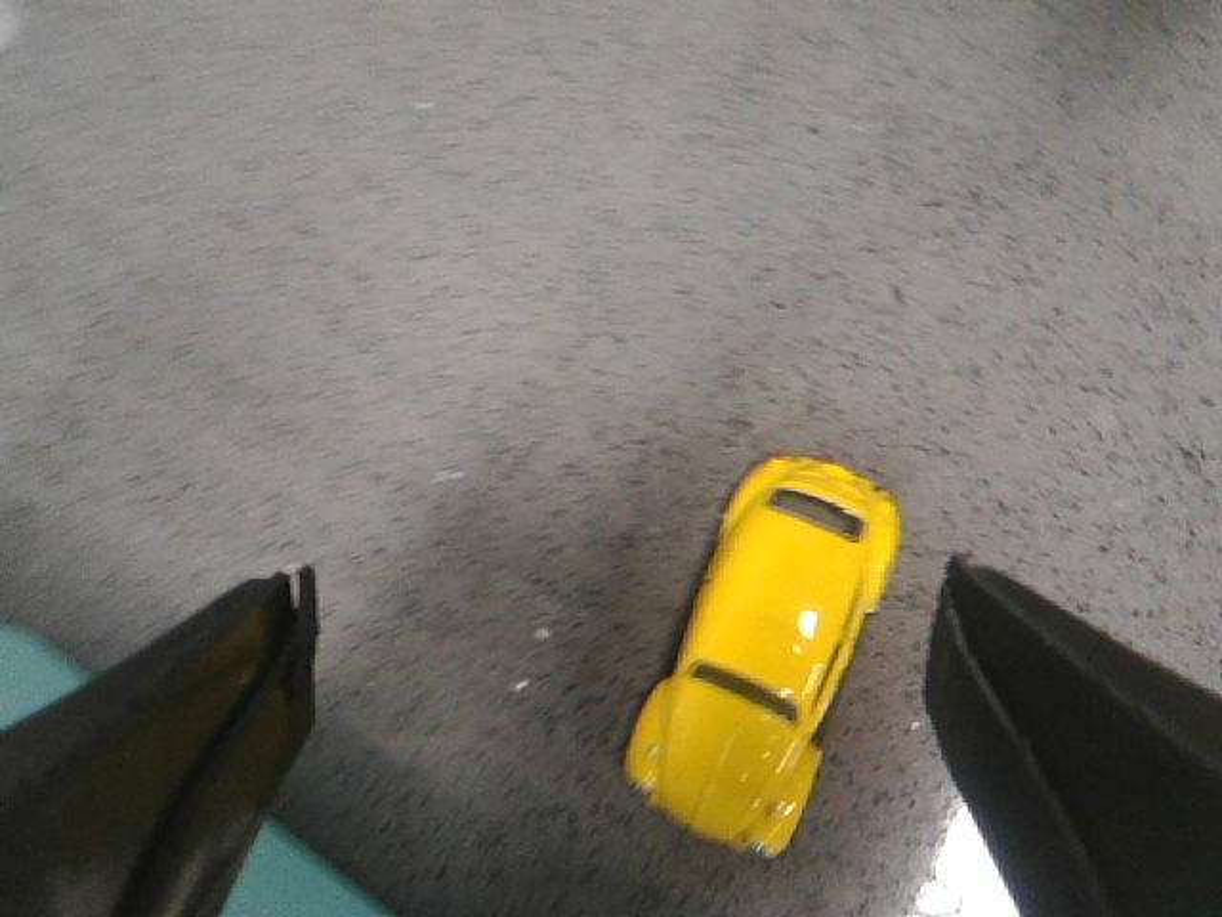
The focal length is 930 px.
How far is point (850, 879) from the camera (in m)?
0.250
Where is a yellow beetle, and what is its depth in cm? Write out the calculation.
Position in the image: (722, 749)
Edge pixels: (697, 832), (829, 463)
Apparent size = √((829 - 697)² + (832 - 463)²) = 392 px
True size ≈ 10.3 cm
Distance = focal length · true size / apparent size = 930 · 10.3 / 392 = 24.4 cm
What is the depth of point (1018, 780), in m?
0.087
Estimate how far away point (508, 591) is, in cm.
29.0
